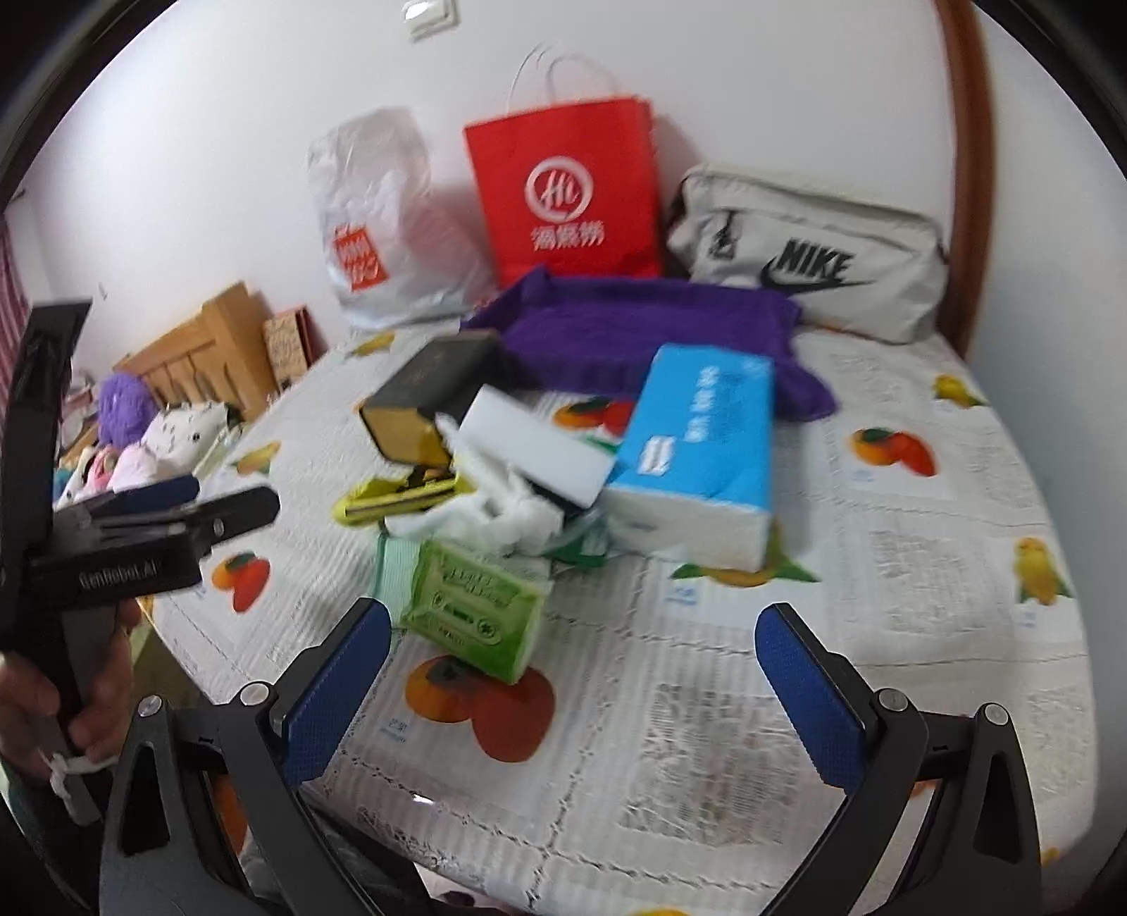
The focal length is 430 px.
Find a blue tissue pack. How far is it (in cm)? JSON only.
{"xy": [687, 494], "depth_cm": 20.9}
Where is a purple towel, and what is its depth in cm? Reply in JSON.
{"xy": [581, 335], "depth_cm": 46.0}
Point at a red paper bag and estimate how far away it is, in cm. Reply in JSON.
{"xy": [565, 176], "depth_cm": 44.1}
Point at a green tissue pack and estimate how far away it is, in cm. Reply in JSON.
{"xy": [479, 605], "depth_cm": 19.4}
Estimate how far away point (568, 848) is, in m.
0.139
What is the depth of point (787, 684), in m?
0.085
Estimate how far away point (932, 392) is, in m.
0.326
